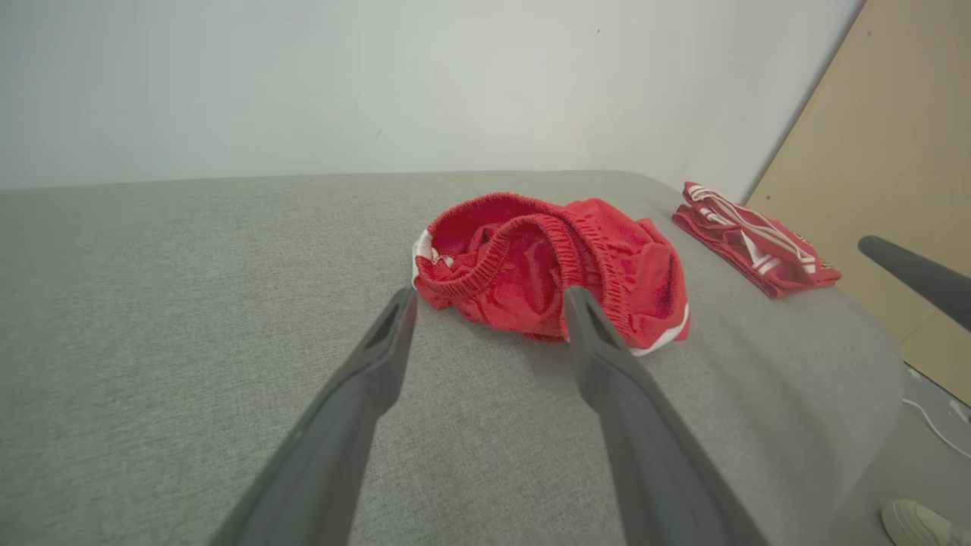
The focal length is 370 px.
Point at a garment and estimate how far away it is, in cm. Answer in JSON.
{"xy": [510, 247], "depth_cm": 22.2}
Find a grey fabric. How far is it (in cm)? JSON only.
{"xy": [197, 290], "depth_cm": 21.7}
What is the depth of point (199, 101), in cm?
43.7
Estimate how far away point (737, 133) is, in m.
1.025
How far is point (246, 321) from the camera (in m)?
0.209
